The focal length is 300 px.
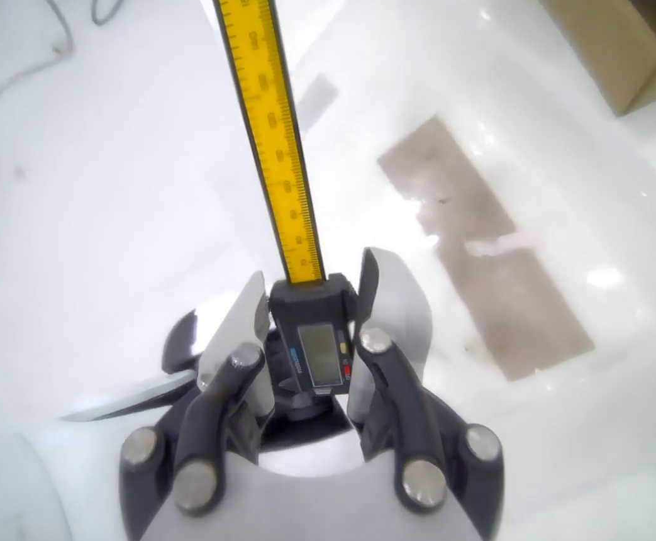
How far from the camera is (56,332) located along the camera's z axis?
151.0 cm

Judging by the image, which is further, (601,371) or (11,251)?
(11,251)

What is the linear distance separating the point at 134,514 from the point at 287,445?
811mm

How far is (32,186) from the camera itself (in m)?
1.917

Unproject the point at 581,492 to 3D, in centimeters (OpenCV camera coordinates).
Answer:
(18.7, 16.2, 20.6)

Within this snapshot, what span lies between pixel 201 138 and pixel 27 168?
1.747m

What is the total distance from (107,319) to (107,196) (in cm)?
61.7

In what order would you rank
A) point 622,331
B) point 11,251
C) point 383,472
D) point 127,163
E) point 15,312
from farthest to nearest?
point 11,251 → point 15,312 → point 127,163 → point 622,331 → point 383,472

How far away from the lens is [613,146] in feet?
0.668

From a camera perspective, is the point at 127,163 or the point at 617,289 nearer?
the point at 617,289

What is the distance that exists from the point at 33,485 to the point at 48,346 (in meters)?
1.723

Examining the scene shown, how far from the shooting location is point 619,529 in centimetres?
19.2

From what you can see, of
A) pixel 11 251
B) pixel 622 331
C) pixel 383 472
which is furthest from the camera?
pixel 11 251

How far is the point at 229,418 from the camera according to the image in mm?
73

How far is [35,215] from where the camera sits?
182.9cm

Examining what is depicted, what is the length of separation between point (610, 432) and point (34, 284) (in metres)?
2.412

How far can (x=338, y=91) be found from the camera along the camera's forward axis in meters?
0.301

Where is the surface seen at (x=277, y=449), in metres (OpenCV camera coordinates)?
(-0.133, 0.470, 0.768)

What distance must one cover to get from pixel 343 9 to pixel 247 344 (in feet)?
1.160

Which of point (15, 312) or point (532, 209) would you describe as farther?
point (15, 312)

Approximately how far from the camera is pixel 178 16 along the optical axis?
4.792 ft

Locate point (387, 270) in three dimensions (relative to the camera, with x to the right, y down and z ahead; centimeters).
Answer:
(2.1, 0.0, 11.1)

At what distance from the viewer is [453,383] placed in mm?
247
